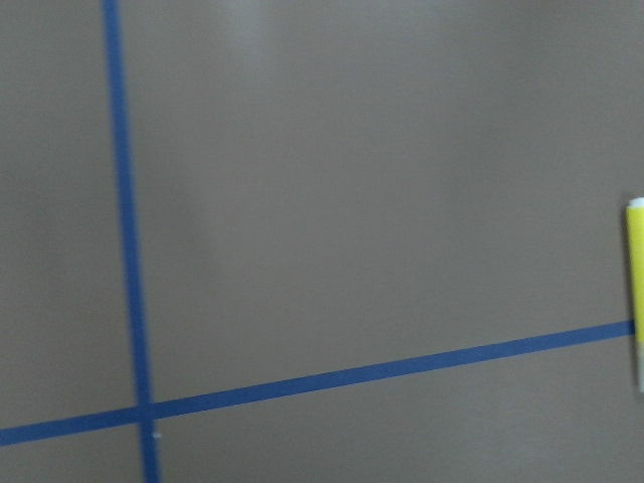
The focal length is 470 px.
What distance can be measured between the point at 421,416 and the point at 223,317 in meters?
0.145

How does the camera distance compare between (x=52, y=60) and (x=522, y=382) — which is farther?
(x=522, y=382)

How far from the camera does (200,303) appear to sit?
295 millimetres

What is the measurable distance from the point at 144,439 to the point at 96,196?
0.504 feet

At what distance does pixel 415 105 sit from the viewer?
1.024 ft

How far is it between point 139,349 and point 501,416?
0.791 feet

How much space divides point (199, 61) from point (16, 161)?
12.8 centimetres

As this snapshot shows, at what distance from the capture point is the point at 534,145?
0.320m

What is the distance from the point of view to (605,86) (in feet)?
1.072

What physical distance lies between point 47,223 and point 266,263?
13.5 cm

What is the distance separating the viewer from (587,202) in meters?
0.323

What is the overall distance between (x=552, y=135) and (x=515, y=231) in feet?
0.237

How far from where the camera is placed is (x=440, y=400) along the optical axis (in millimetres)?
310

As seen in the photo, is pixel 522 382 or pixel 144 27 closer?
pixel 144 27

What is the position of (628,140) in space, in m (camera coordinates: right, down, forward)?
(0.216, -0.073, 0.327)

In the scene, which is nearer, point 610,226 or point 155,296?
point 155,296

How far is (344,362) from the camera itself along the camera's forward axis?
0.304m

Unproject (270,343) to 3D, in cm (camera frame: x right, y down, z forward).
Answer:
(-3.3, 6.4, 29.9)

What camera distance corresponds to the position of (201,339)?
0.295 metres

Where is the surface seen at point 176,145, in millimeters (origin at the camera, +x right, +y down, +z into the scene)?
(-92, -62, 296)

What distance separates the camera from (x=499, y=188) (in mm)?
317
